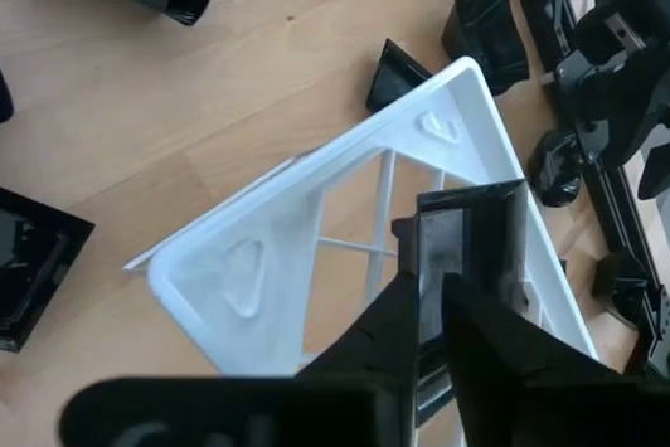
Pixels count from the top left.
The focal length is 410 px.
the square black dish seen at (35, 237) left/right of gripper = left
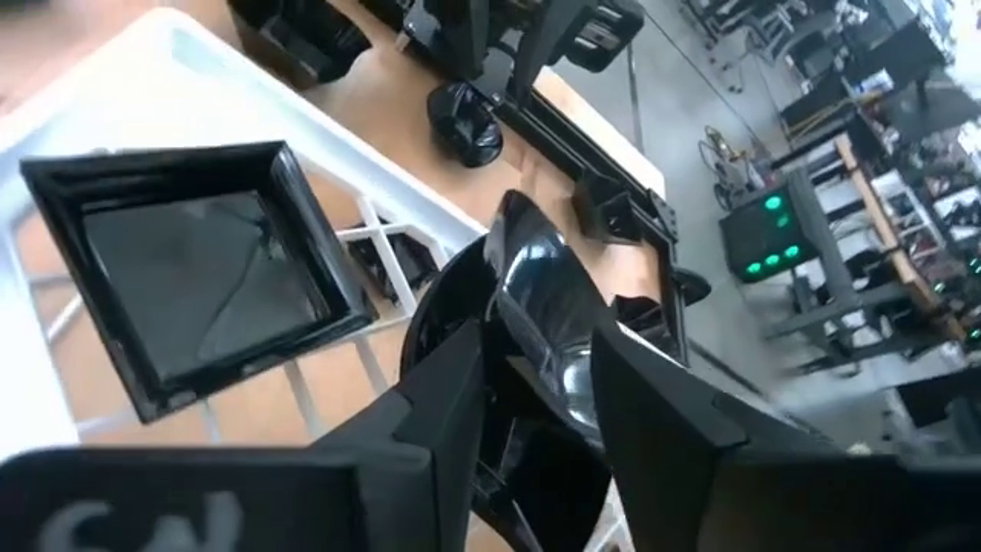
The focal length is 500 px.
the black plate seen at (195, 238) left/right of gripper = left
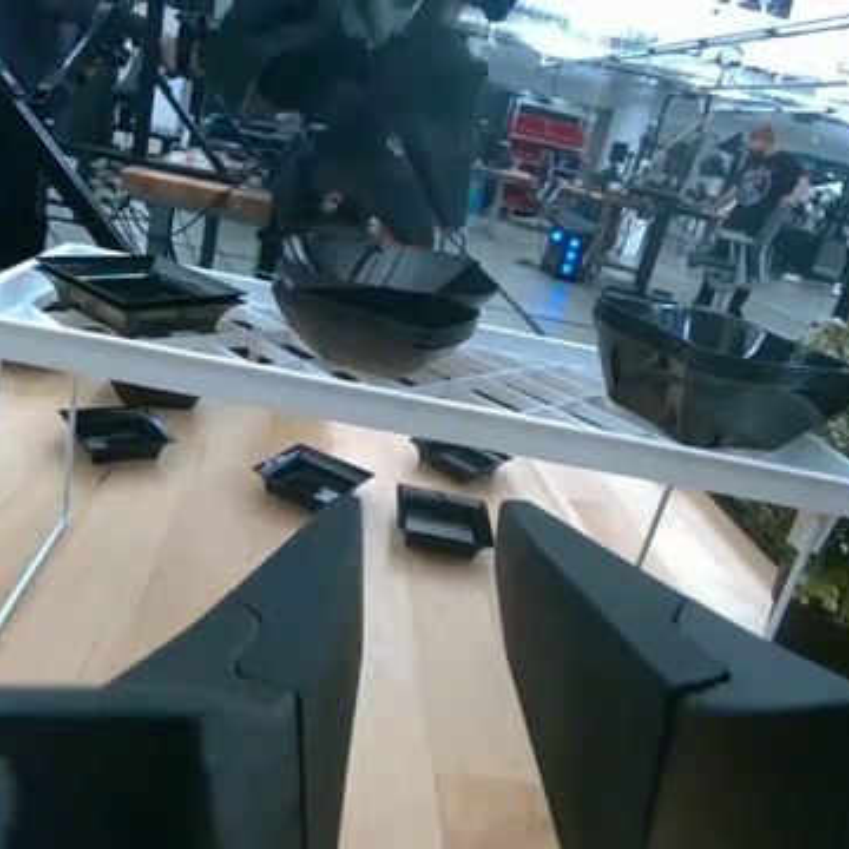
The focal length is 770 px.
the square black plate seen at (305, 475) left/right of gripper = left
